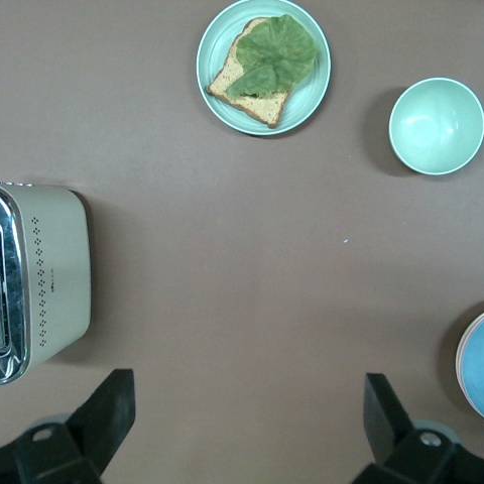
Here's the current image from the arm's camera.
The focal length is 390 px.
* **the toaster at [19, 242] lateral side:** left
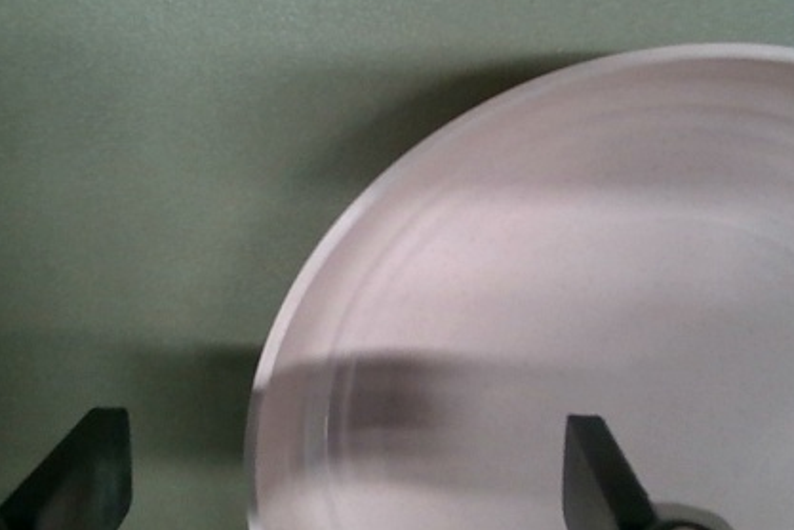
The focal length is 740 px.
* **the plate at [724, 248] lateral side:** right
